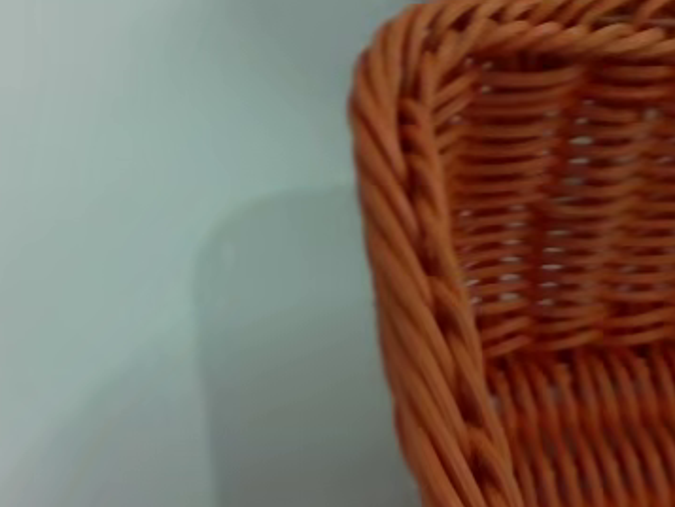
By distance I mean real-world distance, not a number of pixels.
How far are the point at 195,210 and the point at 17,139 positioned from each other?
7.1cm

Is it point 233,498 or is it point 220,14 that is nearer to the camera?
point 233,498

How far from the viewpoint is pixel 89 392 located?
34.5 cm

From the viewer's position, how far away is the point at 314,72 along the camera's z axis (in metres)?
0.429

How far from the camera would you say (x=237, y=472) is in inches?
13.22

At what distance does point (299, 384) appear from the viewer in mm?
354

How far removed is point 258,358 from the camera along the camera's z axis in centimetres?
35.7

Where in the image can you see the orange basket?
(621,390)

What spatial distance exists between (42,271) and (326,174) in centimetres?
10.3

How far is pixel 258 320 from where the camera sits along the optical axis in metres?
0.364

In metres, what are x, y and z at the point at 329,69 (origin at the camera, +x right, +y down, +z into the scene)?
(-0.003, -0.068, 0.431)

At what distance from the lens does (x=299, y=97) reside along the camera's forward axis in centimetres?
42.1

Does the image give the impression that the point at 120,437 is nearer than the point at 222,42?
Yes

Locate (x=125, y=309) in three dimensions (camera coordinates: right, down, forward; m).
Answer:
(-0.067, 0.018, 0.363)

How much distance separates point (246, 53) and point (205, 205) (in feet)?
0.241

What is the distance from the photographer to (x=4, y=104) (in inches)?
16.05

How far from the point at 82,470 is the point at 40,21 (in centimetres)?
18.7
